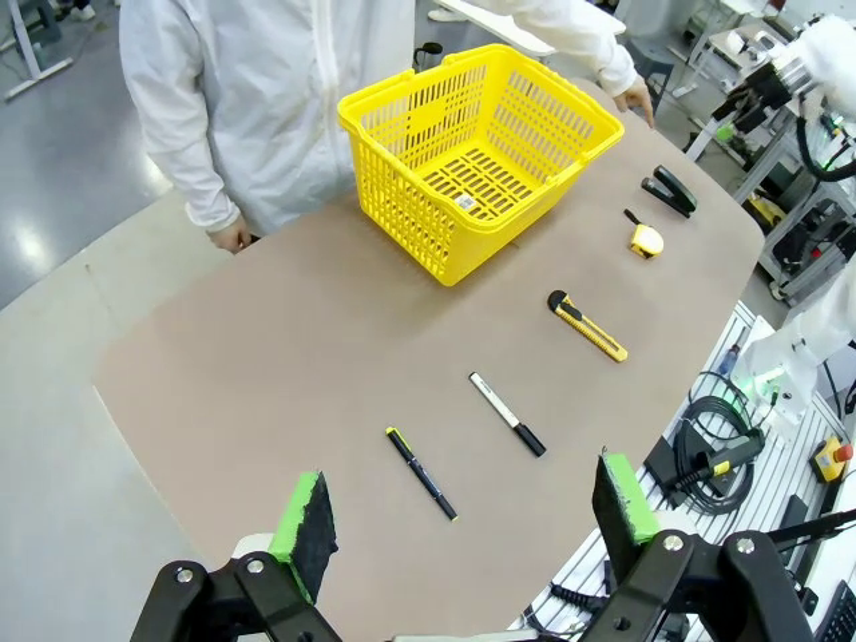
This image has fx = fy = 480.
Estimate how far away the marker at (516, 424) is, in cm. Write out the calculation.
Real span ~ 13.7 cm
Opposite edges: (470, 374), (542, 453)
Span in the image = sqrt((542 - 470)**2 + (453 - 374)**2) = 107 px
Depth = focal length * real span / span in the image = 480 * 13.7 / 107 = 61.5 cm
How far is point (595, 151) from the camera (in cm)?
59.0
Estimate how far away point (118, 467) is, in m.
1.24
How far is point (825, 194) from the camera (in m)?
1.52
